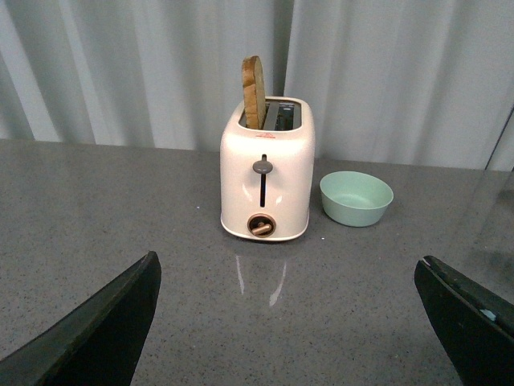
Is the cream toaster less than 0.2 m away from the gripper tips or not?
Nope
